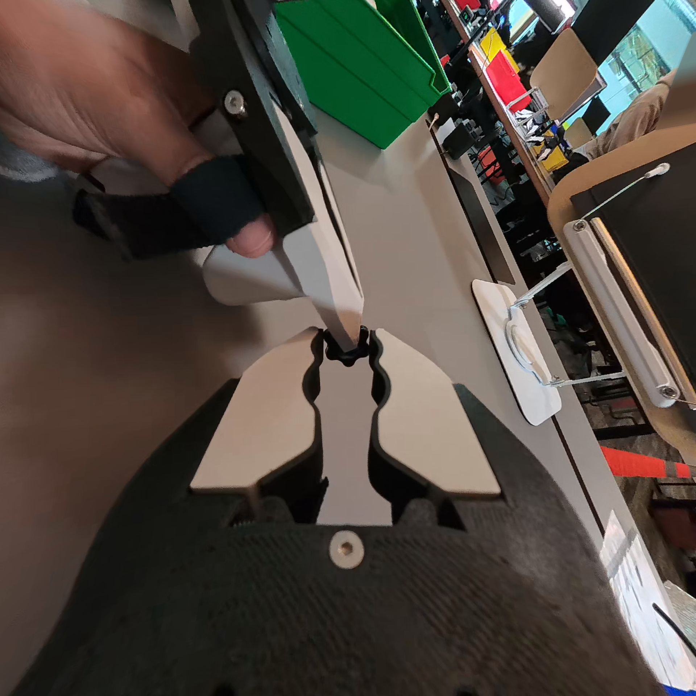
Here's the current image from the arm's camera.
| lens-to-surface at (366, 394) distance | 23.2 cm |
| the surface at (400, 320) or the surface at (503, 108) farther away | The surface at (503, 108) |
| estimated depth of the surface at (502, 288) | 50.9 cm |
